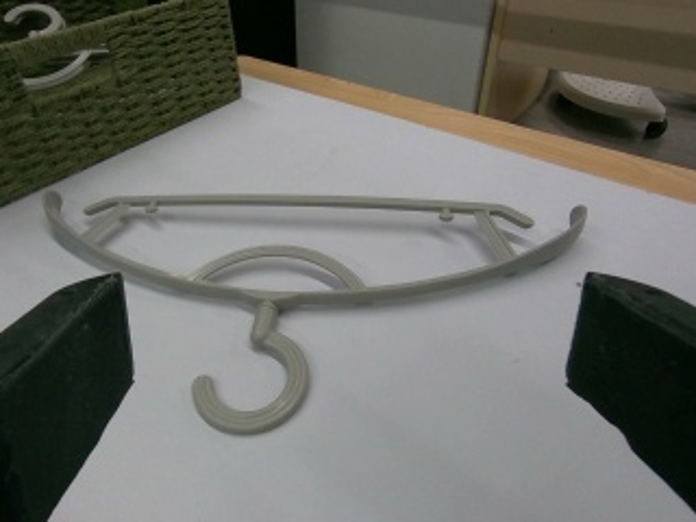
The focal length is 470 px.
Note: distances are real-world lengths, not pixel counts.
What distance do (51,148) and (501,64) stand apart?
137.2cm

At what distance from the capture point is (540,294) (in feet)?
1.023

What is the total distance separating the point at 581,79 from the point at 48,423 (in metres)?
2.005

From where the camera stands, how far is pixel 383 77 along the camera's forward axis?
63.69 inches

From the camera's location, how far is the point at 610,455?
0.760ft

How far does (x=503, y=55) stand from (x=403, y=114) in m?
1.032

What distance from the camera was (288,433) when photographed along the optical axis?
0.238m

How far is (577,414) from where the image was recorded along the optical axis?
24.8cm

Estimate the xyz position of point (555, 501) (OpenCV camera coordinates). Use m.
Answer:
(0.091, 0.106, 0.215)

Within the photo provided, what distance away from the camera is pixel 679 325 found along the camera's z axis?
7.7cm

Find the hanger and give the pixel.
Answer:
(390,288)

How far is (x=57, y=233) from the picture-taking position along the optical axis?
0.361 metres

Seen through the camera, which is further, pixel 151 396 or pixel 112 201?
pixel 112 201

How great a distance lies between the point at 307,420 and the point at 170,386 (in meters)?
0.081

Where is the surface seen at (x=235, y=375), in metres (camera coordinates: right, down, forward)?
(-0.064, 0.065, 0.264)

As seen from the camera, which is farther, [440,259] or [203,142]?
[203,142]

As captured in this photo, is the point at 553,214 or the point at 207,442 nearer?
the point at 207,442

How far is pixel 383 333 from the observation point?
0.941 ft
